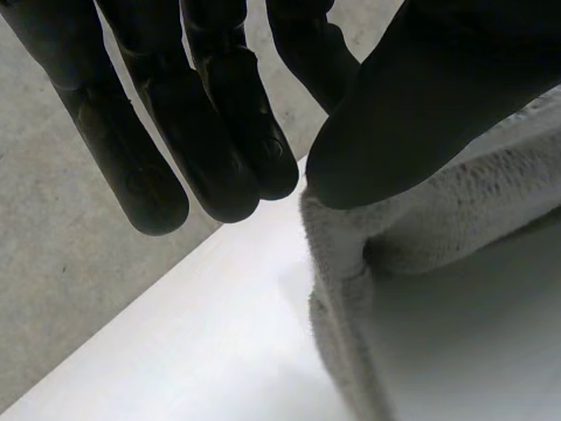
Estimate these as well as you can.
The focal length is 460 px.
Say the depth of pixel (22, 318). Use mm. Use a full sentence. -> Pixel (22, 318) lies at roughly 600mm from the camera.
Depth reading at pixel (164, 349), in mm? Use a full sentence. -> The range from the camera to pixel (164, 349) is 520mm.
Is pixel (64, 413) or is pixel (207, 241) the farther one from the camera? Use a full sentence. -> Out of pixel (64, 413) and pixel (207, 241), the one further from the camera is pixel (207, 241).
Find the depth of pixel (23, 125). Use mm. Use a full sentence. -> Along the camera's viewing axis, pixel (23, 125) is 583mm out.
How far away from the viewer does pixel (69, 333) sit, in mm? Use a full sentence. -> From where the picture was taken, pixel (69, 333) is about 631mm away.
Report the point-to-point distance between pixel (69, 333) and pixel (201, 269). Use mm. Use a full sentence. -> The straight-line distance between pixel (69, 333) and pixel (201, 269) is 206mm.
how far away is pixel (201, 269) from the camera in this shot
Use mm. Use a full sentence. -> Pixel (201, 269) is at a depth of 640mm.
